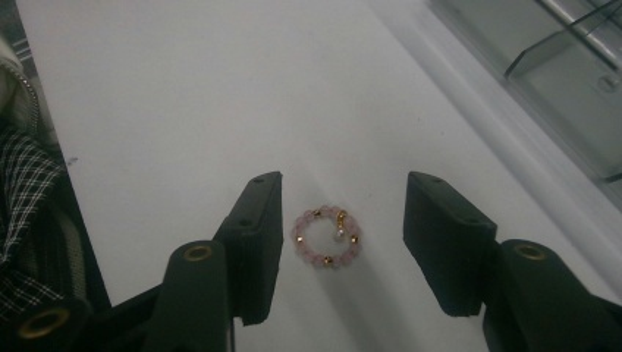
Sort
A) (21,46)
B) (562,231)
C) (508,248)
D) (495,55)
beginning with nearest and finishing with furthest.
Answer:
1. (508,248)
2. (562,231)
3. (495,55)
4. (21,46)

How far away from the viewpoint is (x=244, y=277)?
0.070m

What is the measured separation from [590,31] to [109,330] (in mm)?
218

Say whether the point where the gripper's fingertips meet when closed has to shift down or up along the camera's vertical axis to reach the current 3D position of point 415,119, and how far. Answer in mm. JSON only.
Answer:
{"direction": "up", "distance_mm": 33}

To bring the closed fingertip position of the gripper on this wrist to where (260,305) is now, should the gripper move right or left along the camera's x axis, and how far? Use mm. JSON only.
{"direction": "left", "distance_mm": 20}

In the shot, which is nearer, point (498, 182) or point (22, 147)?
point (498, 182)

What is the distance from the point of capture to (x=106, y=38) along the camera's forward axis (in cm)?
17.7

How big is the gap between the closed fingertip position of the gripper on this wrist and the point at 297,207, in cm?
3.2

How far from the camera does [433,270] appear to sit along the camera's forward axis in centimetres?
8.4

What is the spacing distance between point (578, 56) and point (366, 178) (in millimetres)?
119

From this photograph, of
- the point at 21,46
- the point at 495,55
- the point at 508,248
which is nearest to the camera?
the point at 508,248

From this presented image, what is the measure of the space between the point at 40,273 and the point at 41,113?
9.4 cm

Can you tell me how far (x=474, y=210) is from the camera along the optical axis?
75mm

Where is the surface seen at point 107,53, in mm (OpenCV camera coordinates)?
(-111, -67, 173)

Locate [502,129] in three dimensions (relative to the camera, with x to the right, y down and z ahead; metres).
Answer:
(0.089, -0.021, 0.147)

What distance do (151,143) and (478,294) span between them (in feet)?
0.485

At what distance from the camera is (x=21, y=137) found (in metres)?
0.179

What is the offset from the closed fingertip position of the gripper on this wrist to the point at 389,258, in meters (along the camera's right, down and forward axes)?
(0.024, 0.028, 0.019)

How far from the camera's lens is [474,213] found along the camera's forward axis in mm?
74

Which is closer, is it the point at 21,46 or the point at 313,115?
the point at 313,115

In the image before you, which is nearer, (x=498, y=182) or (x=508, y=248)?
(x=508, y=248)

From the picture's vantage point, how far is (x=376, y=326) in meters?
0.123

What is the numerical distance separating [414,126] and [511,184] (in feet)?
0.159

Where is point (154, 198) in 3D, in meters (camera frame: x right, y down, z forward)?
(-0.071, 0.011, 0.145)

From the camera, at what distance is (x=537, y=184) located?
0.138 meters

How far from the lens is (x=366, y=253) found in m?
0.132

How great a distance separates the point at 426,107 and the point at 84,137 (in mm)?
168
